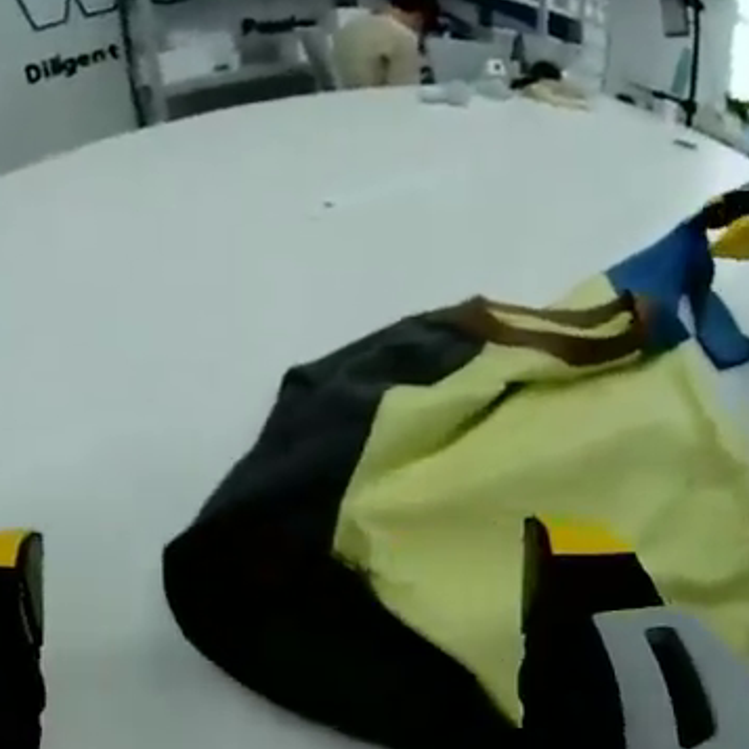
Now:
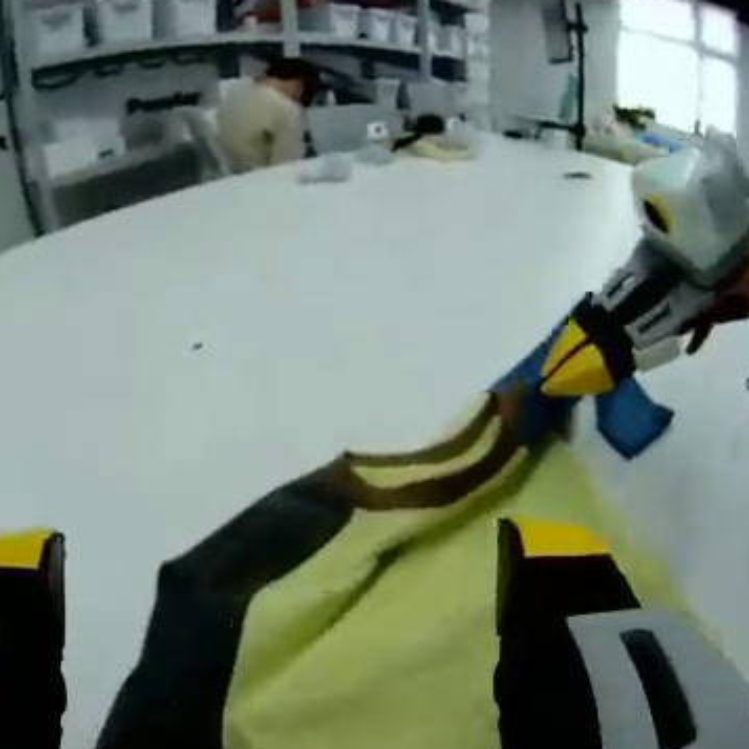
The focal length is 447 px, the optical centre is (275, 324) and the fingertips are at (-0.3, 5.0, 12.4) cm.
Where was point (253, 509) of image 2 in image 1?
[382, 332]
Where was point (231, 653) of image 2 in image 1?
[361, 438]
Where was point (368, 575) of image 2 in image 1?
[498, 396]
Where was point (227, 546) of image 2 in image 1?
[361, 353]
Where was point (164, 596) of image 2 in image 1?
[288, 396]
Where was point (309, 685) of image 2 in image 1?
[439, 481]
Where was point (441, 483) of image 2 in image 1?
[568, 340]
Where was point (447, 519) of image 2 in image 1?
[565, 377]
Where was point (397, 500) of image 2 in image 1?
[530, 340]
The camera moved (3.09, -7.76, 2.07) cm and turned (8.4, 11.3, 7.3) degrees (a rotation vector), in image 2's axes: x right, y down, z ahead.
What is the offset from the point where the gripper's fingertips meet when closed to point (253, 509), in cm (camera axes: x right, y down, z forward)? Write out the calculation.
Match in image 1: (382, 332)
Lens distortion: too large to triangulate
Depth by eye ≈ 26.9 cm
Right of the camera ≈ -1.4 cm
Down from the camera ≈ 11.8 cm
From the fingertips = (right, down, depth) - fingertips = (-1.4, 11.8, 26.9) - (-0.3, 5.0, 12.4) = (-1.1, 6.8, 14.5) cm
Would closing now pinch that exact spot? no
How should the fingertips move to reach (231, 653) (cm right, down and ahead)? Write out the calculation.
Match in image 1: (361, 438)
Lens distortion: too large to triangulate
Depth by eye ≈ 16.8 cm
Right of the camera ≈ -2.1 cm
Down from the camera ≈ 15.5 cm
From the fingertips = (right, down, depth) - fingertips = (-2.1, 15.5, 16.8) - (-0.3, 5.0, 12.4) = (-1.8, 10.5, 4.4) cm
Would closing now pinch that exact spot? no
